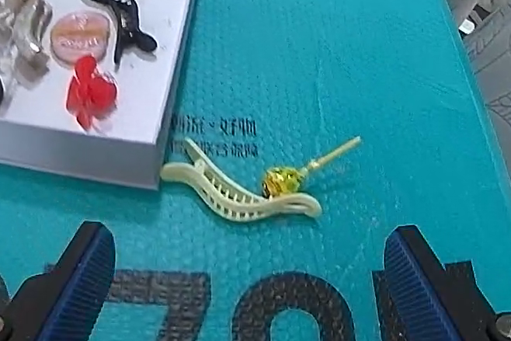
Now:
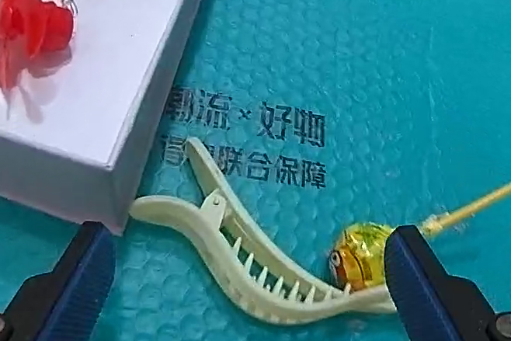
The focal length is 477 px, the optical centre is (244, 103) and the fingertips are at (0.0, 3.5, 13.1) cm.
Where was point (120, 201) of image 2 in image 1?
[156, 166]
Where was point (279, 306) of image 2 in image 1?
[237, 207]
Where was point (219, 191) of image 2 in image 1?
[202, 159]
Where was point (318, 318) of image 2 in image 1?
[261, 217]
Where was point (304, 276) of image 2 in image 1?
[249, 195]
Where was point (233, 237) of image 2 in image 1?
[211, 179]
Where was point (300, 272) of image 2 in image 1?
[248, 193]
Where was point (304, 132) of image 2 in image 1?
[244, 130]
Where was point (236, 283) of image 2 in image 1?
[217, 200]
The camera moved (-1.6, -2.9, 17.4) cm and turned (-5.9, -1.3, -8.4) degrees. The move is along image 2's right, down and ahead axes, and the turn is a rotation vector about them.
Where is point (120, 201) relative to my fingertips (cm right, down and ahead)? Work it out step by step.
In image 1: (156, 166)
Lens distortion: small
With the camera's turn undone = (156, 166) rotated by (5.9, 1.3, 8.4) degrees = (163, 104)
Disparity in y = 104 − 201 = -97 px
Pixels from centre = 104 − 103 = 1 px
Depth = (focal length × move down − pixels from centre × move ahead) ÷ disparity = (477 × (-2.9) − 1 × 17.4) ÷ (-97) = (-1383.3 − 17.4) ÷ (-97) = -1400.7 ÷ (-97) = 14.4 cm
Right of the camera ≈ -3.9 cm
Down from the camera ≈ 3.1 cm
From the fingertips = (right, down, depth) − fingertips = (-3.9, 3.1, 14.4) − (0.0, 3.5, 13.1) = (-3.9, -0.4, 1.3) cm
Is that point where the fingertips would close? maybe
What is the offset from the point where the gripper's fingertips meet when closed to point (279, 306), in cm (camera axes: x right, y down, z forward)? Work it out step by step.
In image 1: (237, 207)
Lens distortion: noticeable, but triangulation still works here
With the camera's turn undone = (237, 207) rotated by (5.9, 1.3, 8.4) degrees = (237, 155)
Disparity in y = 155 − 306 = -151 px
Pixels from centre = 155 − 103 = 52 px
Depth = (focal length × move down − pixels from centre × move ahead) ÷ disparity = (477 × (-2.9) − 52 × 17.4) ÷ (-151) = (-1383.3 − 904.8) ÷ (-151) = -2288.1 ÷ (-151) = 15.2 cm
Right of the camera ≈ 1.2 cm
Down from the camera ≈ 6.9 cm
From the fingertips = (right, down, depth) − fingertips = (1.2, 6.9, 15.2) − (0.0, 3.5, 13.1) = (1.2, 3.4, 2.1) cm
Is that point where the fingertips would close? no
